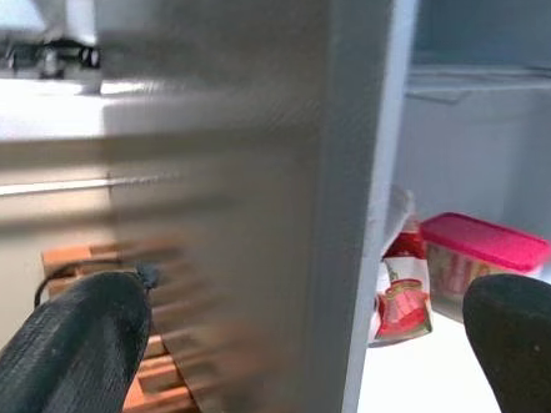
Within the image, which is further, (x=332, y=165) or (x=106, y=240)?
(x=106, y=240)

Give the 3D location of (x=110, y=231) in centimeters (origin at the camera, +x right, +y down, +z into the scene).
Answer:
(-21.1, 3.2, 64.5)

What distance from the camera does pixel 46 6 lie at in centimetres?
85.6

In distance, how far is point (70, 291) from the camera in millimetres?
83

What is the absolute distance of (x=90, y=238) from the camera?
2.089ft

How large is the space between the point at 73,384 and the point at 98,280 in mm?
27

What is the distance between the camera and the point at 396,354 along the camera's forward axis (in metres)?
0.406

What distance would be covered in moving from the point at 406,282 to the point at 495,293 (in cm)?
30.0

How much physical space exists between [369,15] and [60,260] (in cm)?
52.5

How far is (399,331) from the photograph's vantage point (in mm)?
390

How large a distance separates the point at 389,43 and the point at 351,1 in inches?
0.68

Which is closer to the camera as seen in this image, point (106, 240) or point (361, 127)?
point (361, 127)

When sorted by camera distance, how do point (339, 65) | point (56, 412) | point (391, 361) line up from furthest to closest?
point (391, 361)
point (339, 65)
point (56, 412)

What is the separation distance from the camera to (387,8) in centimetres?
15.9

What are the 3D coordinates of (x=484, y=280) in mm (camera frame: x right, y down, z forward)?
(41, 14, 99)

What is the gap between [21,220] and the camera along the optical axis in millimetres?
589

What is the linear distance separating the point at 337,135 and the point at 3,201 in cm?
52.0

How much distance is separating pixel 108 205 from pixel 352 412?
48.5 cm

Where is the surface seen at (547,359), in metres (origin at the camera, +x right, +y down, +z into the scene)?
(0.041, 0.023, 0.075)

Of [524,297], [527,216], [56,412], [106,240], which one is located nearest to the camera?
[56,412]

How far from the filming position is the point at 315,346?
207 mm

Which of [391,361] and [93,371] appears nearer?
[93,371]

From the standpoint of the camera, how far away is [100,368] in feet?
0.243
